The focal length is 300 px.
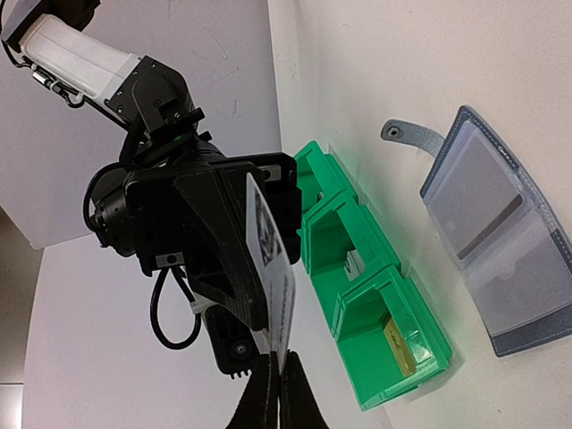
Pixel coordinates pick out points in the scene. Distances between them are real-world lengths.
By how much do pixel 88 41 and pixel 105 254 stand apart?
0.782 m

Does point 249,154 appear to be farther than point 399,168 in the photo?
Yes

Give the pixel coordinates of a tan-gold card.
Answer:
[399, 347]

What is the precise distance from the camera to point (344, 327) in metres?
0.368

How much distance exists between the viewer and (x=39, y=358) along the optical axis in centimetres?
59.8

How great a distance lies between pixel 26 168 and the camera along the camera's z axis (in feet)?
2.267

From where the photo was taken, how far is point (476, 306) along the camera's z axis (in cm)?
19.5

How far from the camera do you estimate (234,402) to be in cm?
53.9

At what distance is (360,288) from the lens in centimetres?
31.1

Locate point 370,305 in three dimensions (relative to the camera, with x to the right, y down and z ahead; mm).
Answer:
(109, 112, 335)

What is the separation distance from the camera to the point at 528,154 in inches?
5.18

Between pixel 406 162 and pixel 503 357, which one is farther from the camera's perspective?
pixel 406 162

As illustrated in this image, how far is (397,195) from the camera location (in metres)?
0.306

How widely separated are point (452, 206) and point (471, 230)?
0.084ft

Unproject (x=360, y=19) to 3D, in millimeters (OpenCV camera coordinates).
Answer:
(86, -197, 266)

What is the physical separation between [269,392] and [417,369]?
0.233 meters

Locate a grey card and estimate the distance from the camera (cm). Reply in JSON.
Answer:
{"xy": [478, 192], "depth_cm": 17.5}

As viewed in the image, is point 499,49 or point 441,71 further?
point 441,71

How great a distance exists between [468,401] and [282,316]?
27.9 centimetres

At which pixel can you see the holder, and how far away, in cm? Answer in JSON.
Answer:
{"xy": [527, 313], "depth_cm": 14.2}
